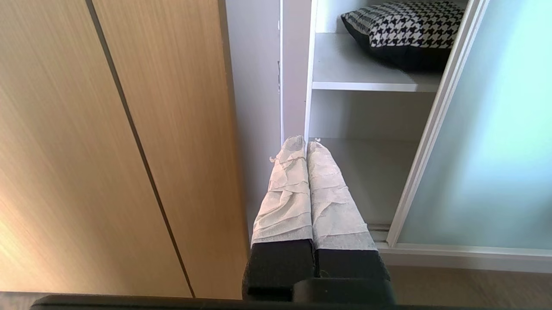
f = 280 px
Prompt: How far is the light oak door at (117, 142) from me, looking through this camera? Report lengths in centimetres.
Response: 41.7 cm.

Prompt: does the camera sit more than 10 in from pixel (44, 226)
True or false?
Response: True.

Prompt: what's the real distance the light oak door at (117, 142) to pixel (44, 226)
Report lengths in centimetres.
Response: 29.0 cm.

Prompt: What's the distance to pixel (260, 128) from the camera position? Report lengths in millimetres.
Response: 564 mm.

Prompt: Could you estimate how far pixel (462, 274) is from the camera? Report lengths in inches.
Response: 33.2 in.

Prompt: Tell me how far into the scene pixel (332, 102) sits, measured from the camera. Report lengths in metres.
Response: 1.122 m.

